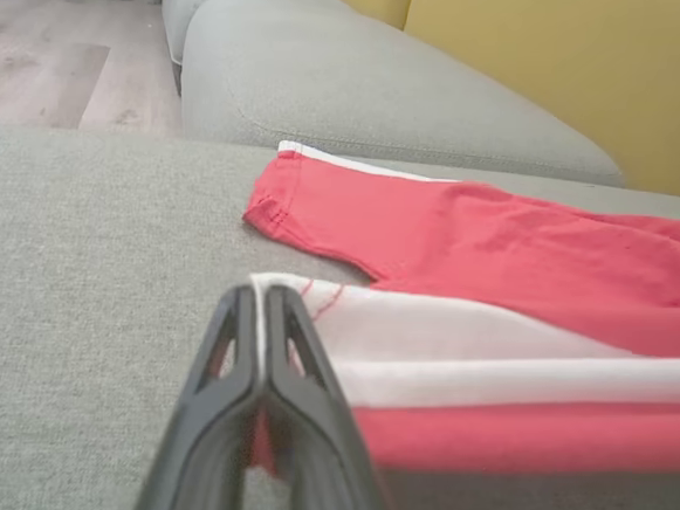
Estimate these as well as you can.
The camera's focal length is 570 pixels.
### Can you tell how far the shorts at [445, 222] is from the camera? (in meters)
0.350

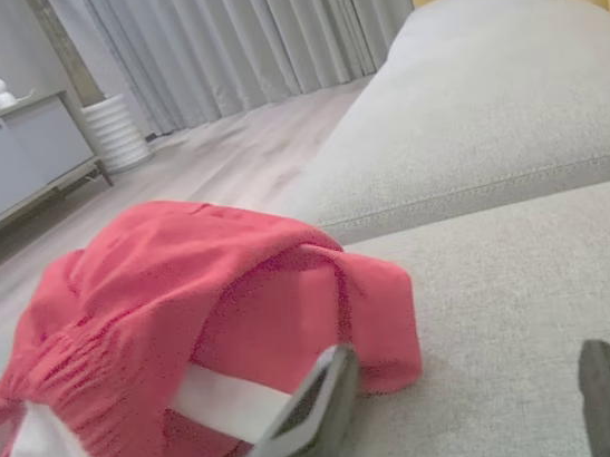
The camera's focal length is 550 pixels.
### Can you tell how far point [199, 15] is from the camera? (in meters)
3.846

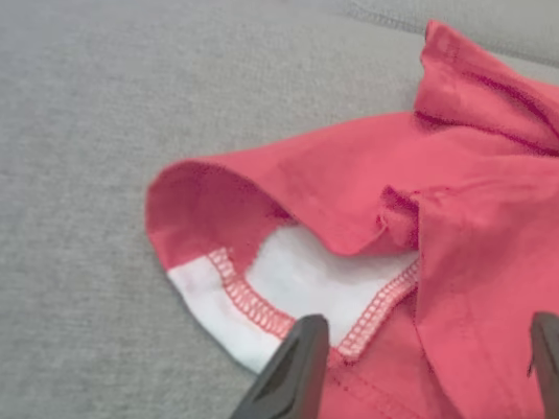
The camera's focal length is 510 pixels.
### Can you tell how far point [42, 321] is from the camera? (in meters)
0.136

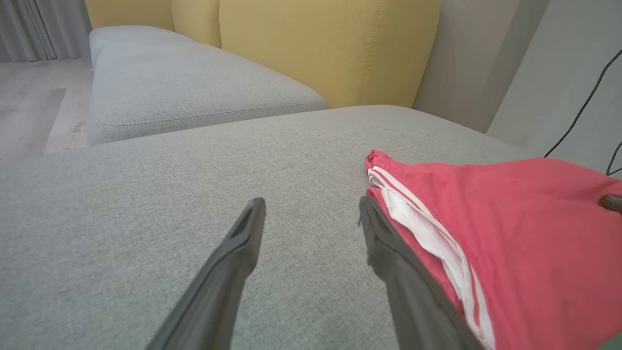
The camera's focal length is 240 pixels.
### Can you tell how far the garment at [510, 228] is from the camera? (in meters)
0.180

